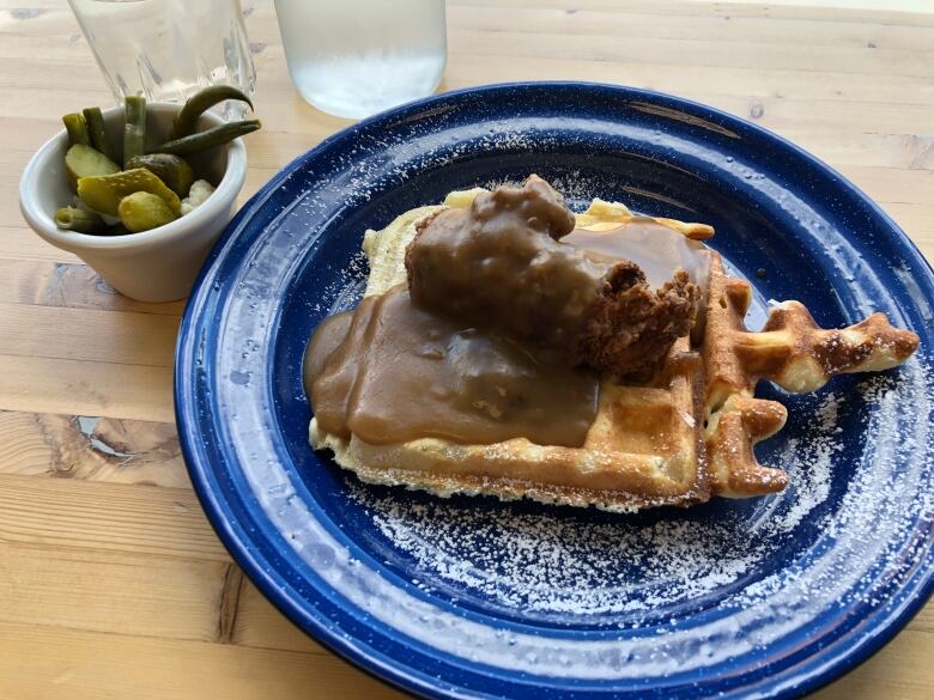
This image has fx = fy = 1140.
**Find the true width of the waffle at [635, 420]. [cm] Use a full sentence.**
The estimated width of the waffle at [635, 420] is 10.0 cm.

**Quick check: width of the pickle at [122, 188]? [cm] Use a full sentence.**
The pickle at [122, 188] is approximately 1.6 cm in width.

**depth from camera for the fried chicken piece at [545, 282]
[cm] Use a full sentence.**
From the lens, the fried chicken piece at [545, 282] is about 36.8 cm away.

